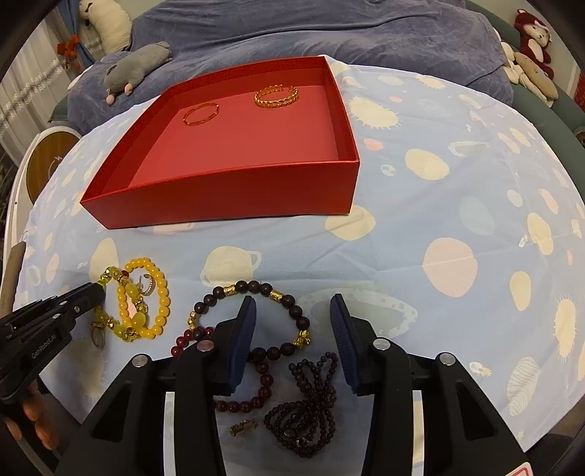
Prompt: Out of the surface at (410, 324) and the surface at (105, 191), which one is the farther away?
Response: the surface at (105, 191)

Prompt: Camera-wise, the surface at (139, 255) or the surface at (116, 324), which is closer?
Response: the surface at (116, 324)

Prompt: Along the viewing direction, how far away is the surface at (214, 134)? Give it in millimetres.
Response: 229 millimetres

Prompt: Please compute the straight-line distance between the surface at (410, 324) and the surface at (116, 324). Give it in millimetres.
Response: 210 millimetres

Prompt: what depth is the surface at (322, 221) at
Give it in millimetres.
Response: 156 millimetres

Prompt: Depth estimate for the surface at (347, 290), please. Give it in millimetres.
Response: 133 millimetres

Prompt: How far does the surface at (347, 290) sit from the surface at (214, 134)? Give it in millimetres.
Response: 222 millimetres

